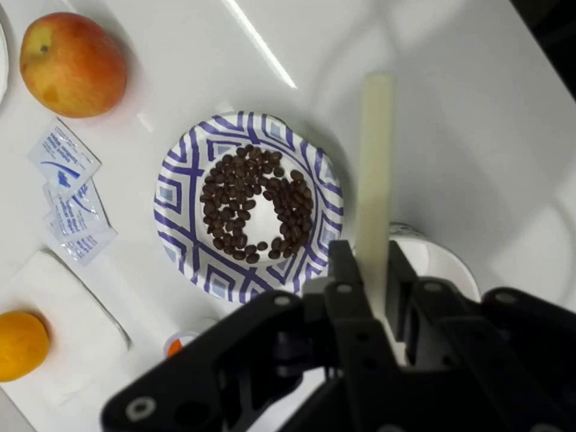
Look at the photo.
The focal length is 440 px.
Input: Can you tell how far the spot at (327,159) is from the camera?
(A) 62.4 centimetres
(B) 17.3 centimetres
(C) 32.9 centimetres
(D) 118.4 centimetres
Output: (C)
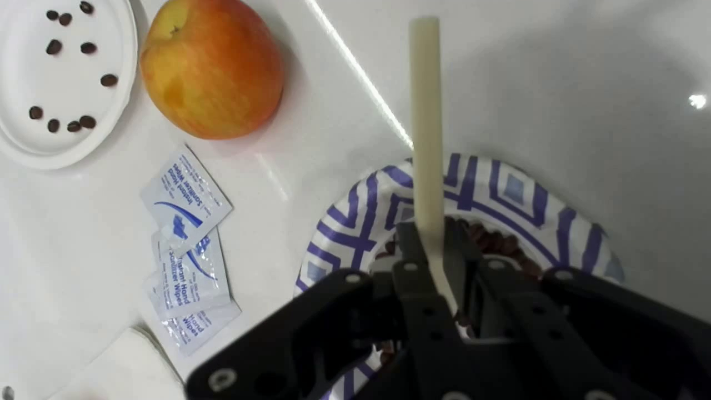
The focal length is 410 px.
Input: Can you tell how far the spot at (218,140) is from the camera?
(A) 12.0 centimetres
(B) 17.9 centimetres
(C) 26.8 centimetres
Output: (C)
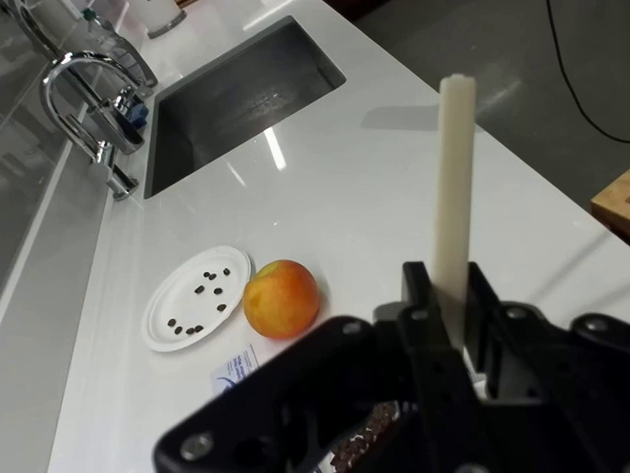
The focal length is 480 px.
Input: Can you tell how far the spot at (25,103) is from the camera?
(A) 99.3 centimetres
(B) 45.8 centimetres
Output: (A)
